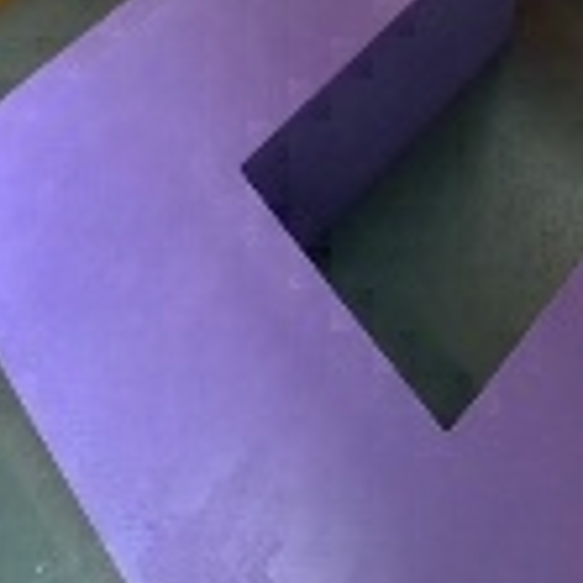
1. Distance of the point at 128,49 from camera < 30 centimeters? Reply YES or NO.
YES.
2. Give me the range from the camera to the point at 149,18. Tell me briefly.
Relative to the camera, the point at 149,18 sits at a depth of 12.6 centimeters.
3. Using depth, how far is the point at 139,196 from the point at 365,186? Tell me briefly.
The distance separating the point at 139,196 and the point at 365,186 is roughly 4.6 centimeters.
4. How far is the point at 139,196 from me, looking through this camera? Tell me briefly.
The z-distance from the camera to the point at 139,196 is 11.4 centimeters.
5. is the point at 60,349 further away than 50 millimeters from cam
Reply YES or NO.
YES.
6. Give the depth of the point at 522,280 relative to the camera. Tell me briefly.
In camera coordinates, the point at 522,280 has a depth of 13.8 centimeters.
